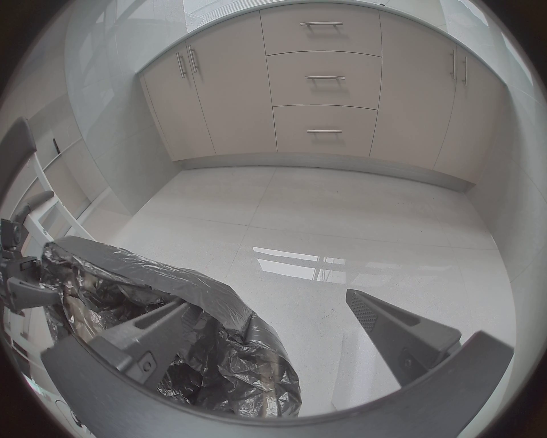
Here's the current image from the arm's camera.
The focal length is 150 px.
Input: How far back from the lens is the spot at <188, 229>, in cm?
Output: 55.7 cm.
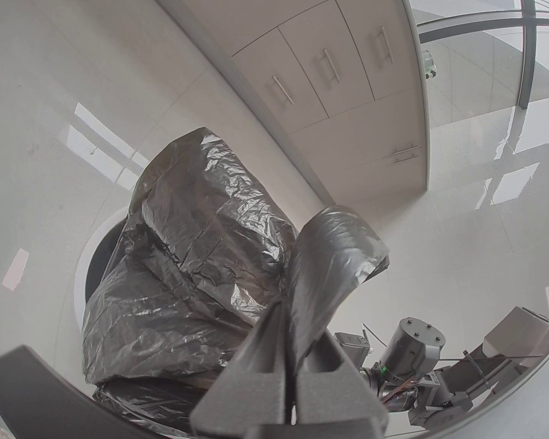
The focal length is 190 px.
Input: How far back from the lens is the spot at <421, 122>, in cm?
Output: 70.1 cm.
